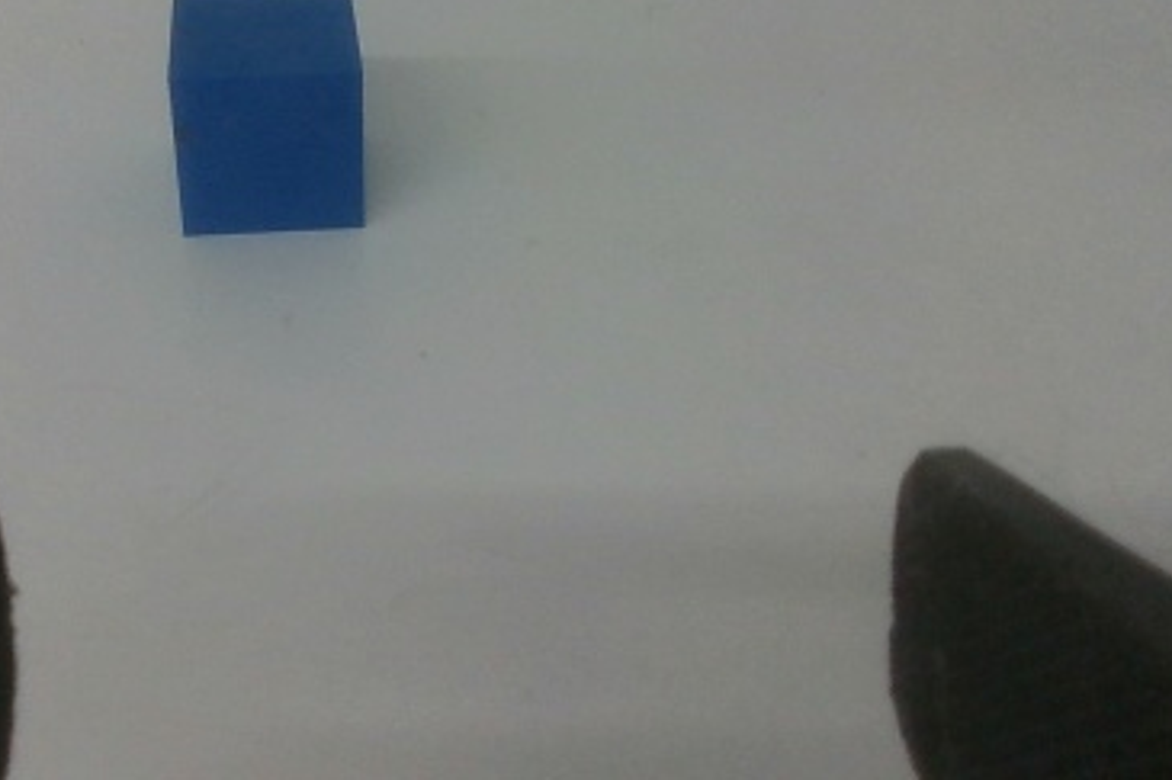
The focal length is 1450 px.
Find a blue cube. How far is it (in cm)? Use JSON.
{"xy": [264, 46], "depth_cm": 38.3}
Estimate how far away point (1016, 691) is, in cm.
9.6
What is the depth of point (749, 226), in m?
0.409
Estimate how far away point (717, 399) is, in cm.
34.8
